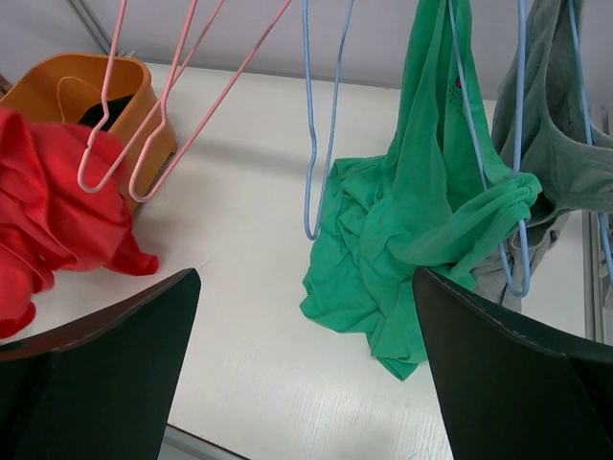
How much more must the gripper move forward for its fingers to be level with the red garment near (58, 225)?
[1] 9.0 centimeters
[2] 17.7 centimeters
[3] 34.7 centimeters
2
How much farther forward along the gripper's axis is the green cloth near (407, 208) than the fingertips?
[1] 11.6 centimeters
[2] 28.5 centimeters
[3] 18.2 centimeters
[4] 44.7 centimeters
2
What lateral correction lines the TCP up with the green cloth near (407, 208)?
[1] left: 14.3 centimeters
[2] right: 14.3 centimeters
2
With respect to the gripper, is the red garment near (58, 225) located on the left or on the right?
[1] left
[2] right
1
